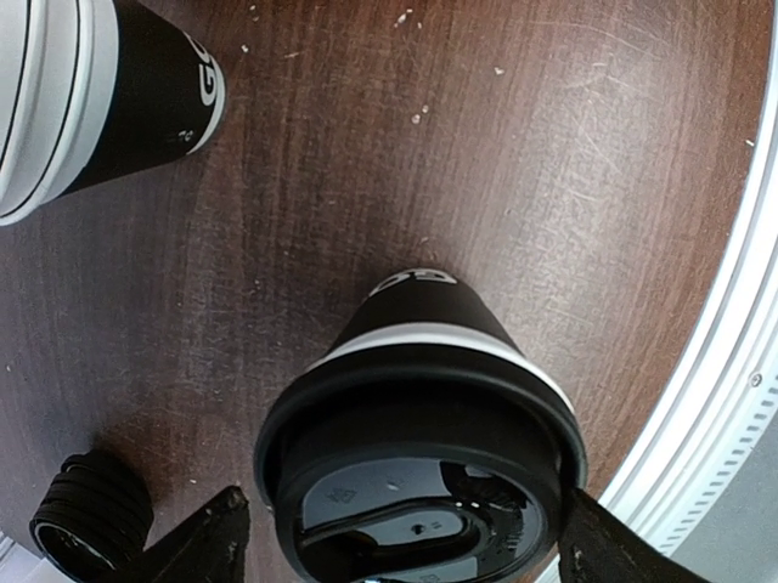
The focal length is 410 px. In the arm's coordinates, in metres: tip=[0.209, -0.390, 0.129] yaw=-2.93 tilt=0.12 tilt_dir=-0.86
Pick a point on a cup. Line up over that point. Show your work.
Cup: at (112, 94)
Spot straight below the gripper: (404, 515)
Offset right in the picture ~ -0.082 m
Offset up in the picture ~ 0.109 m
Picture right, in the arm's axes = (cos(yaw), sin(yaw)) = (cos(-2.93), sin(-2.93)) = (-0.978, -0.210)
Picture up, in the arm's axes = (-sin(yaw), cos(yaw)) = (0.210, -0.978)
Move = offset right * picture right + offset up * picture up = -0.082 * (-0.978, -0.210) + 0.109 * (0.210, -0.978) = (0.103, -0.089) m
New position = tip + move = (0.209, -0.390) + (0.103, -0.089) = (0.312, -0.479) m
Distance to move = sqrt(0.103**2 + (-0.089)**2) = 0.136 m
Lined up already (within 0.02 m)? 0.136 >= 0.02, so no
